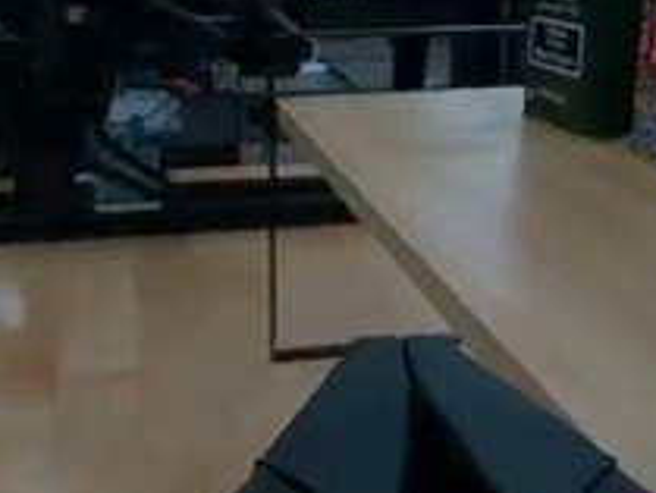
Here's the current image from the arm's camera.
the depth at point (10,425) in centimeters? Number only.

49.8

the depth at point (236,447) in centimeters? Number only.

48.2

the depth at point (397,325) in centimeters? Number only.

61.8

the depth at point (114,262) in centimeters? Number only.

71.8

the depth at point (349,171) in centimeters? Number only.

39.2

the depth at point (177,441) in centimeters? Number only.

48.8

